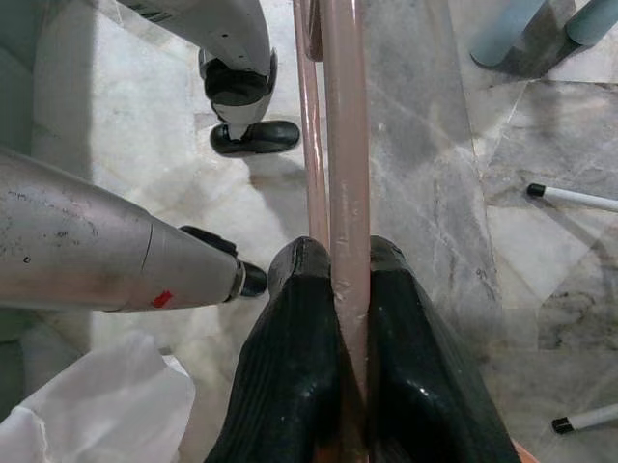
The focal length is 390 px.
Q: Looking at this photo, what's the depth of the bar at (347, 145)? No need to be exact. Spell it out.
A: Sixty-five millimetres.
Q: How much distance separates the camera from the surface at (516, 227)? No need to be exact. Spell it out.
A: Eight hundred sixteen millimetres.
Q: What's the distance to the surface at (383, 149) from the camera position? No need to be exact. Spell it out.
A: Eight hundred twenty-four millimetres.
Q: dist the surface at (557, 279) to the surface at (516, 227)? No need to be exact. Spell it out.
A: One hundred thirty-five millimetres.
Q: Looking at this photo, is the surface at (508, 255) or the surface at (66, 239) farther from where the picture was taken?
A: The surface at (508, 255).
Q: Now find how far the bar at (347, 145) is from the surface at (508, 255). No need to be exact. Spell it out.
A: Eight hundred forty-seven millimetres.
Q: What is the depth value of the surface at (560, 230)? No need to be exact. Spell it out.
A: Eight hundred twenty-two millimetres.
